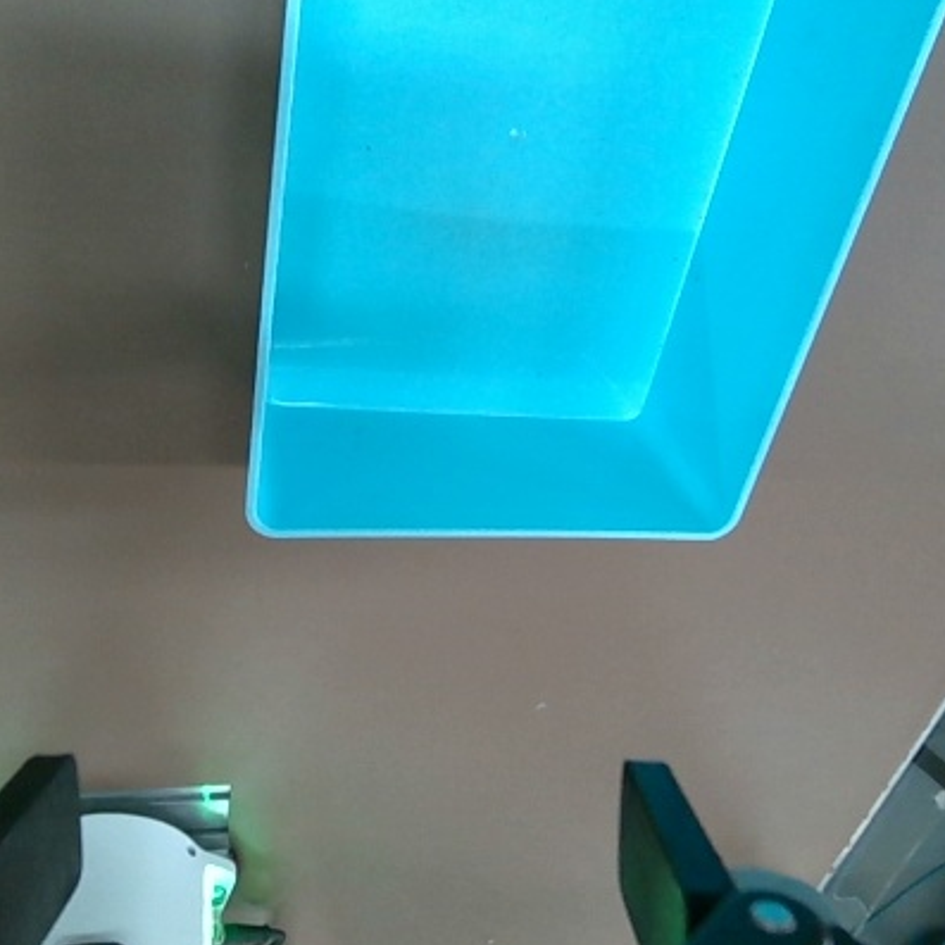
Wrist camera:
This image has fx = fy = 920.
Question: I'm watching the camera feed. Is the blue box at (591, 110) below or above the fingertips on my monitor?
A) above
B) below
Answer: A

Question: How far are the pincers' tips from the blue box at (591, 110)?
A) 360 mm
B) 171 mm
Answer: A

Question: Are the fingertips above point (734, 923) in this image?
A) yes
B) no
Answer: A

